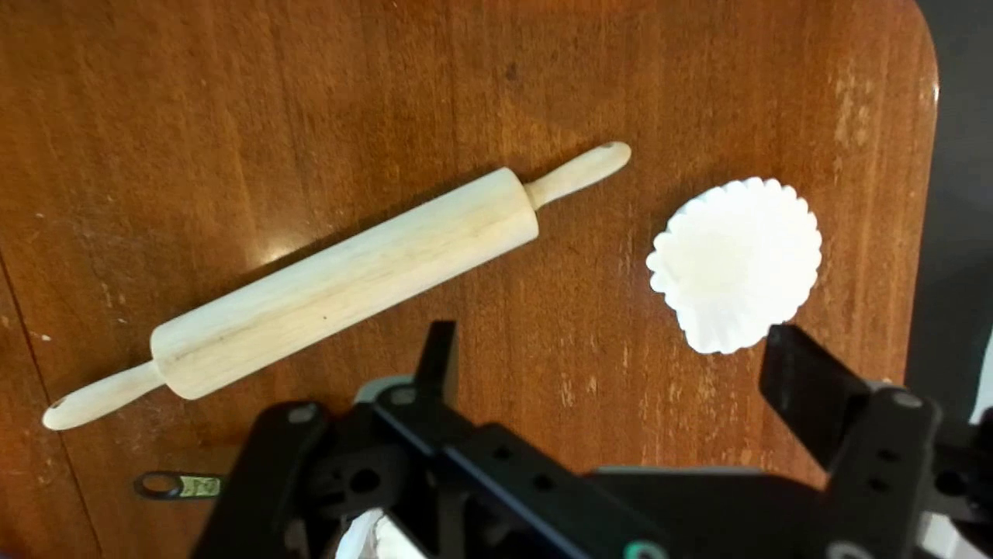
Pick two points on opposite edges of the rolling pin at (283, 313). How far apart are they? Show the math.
True size ≈ 45.0 cm
Edges: (44, 424), (631, 153)
Apparent size = √((631 − 44)² + (424 − 153)²) = 647 px
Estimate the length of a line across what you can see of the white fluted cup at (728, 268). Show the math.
True size ≈ 13.8 cm
Edges: (669, 307), (813, 213)
Apparent size = √((813 − 669)² + (307 − 213)²) = 172 px
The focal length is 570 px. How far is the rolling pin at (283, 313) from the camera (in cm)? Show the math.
Depth = focal length × true size / apparent size = 570 × 45.0 / 647 = 39.6 cm
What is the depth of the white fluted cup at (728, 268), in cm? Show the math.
Depth = focal length × true size / apparent size = 570 × 13.8 / 172 = 45.7 cm
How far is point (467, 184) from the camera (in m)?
0.41
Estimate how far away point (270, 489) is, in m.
0.09
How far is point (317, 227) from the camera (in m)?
0.42
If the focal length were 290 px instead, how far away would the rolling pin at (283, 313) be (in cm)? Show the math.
Depth = focal length × true size / apparent size = 290 × 45.0 / 647 = 20.2 cm
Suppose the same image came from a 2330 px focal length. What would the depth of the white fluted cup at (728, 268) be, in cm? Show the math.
Depth = focal length × true size / apparent size = 2330 × 13.8 / 172 = 186.9 cm
